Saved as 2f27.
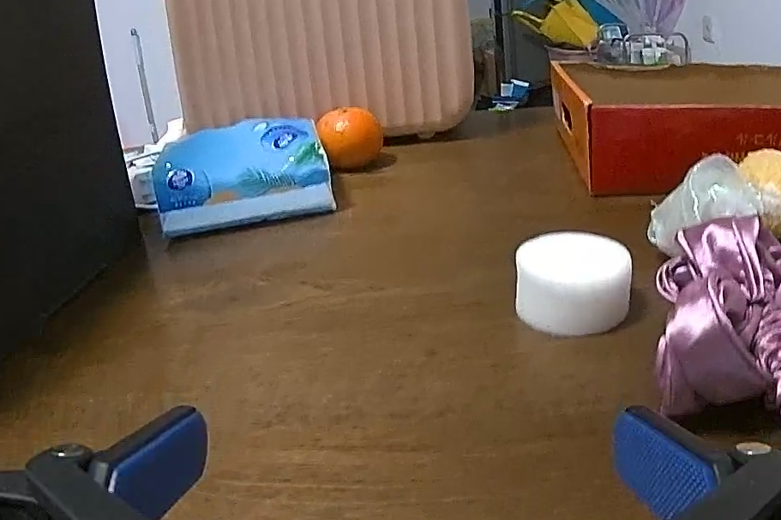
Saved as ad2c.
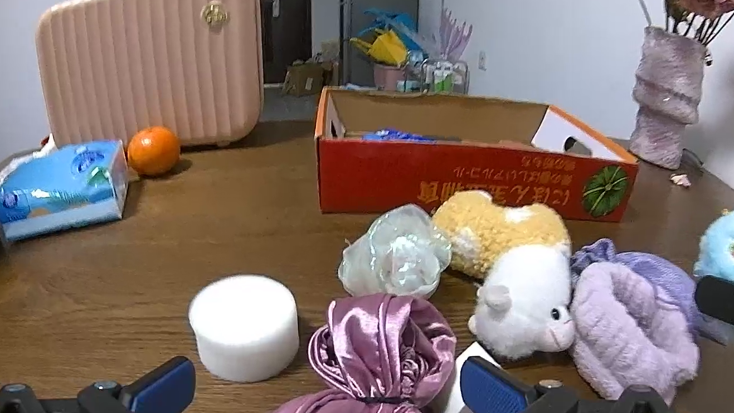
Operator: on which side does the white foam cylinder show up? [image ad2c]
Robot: Left
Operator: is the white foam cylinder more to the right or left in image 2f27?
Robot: Right
